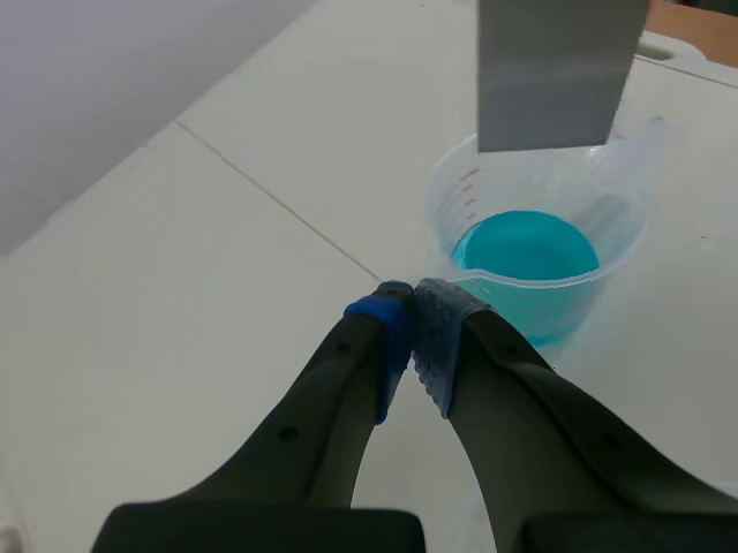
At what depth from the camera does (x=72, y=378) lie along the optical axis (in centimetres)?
30.8

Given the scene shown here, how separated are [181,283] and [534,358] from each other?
0.951 feet

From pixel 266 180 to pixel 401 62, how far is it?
15.5 centimetres

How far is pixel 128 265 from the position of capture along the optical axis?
34.7 centimetres

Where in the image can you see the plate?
[559, 68]

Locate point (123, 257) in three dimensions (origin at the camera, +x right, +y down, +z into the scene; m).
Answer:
(-0.194, -0.022, 0.352)

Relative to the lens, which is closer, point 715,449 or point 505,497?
point 505,497

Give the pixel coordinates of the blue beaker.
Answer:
(526, 259)

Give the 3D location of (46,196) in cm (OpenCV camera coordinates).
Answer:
(-37.4, -10.2, 51.5)

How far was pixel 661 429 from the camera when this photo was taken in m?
0.215

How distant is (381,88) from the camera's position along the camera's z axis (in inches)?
14.76

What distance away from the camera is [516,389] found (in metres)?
0.082

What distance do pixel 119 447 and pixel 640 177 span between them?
36.1 cm

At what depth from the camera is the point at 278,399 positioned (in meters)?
0.268

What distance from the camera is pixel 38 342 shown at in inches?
13.02

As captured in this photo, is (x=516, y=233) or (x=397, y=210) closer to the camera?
(x=516, y=233)

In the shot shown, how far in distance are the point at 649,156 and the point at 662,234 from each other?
0.059 meters

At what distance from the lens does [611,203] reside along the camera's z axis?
276 millimetres
